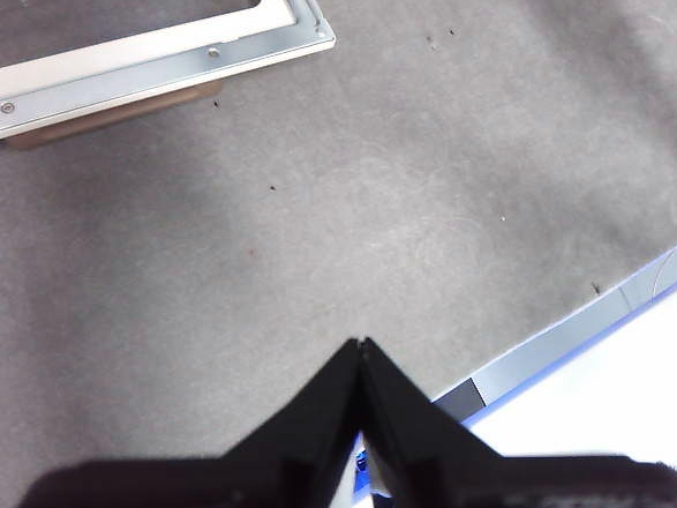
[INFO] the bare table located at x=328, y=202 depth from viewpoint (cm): 38
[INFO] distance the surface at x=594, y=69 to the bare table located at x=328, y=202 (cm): 30
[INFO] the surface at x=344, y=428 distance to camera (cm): 10
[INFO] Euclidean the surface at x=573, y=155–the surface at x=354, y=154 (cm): 20
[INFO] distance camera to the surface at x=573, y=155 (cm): 45
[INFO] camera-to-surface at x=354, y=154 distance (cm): 40
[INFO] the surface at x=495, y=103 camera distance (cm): 45
